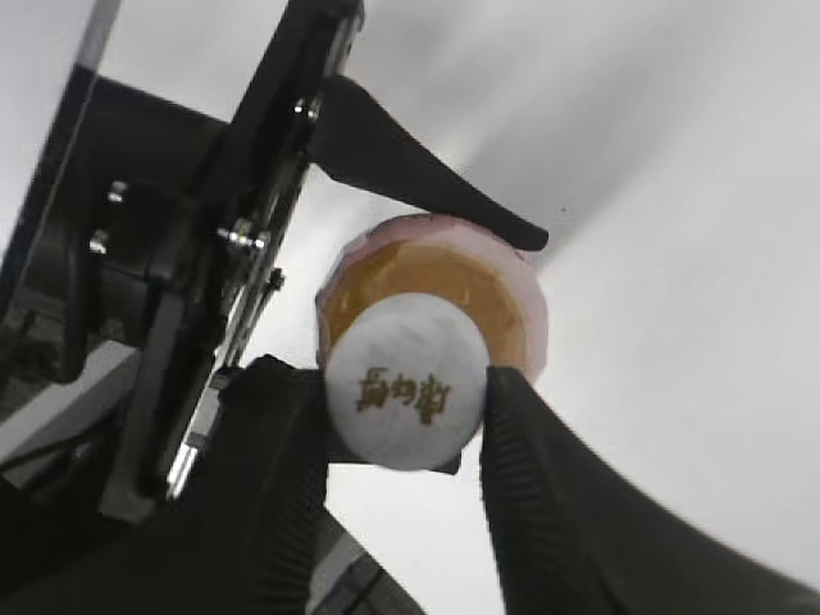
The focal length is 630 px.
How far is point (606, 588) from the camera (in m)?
0.058
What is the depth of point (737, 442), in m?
0.318
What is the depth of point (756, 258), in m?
0.305
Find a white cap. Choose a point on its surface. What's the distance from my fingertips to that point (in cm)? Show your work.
Where the fingertips would meet: at (406, 416), depth ~ 12.1 cm
White cap: at (405, 372), depth ~ 10.9 cm
Ahead = object depth - fingertip depth = 10.9 - 12.1 = -1.2 cm
Right of the fingertips ~ 0.0 cm
Down from the fingertips ~ -1.0 cm
Total distance = sqrt(ahead**2 + right**2 + down**2) = sqrt((-1.2)**2 + 0.0**2 + (-1.0)**2) = 1.6 cm
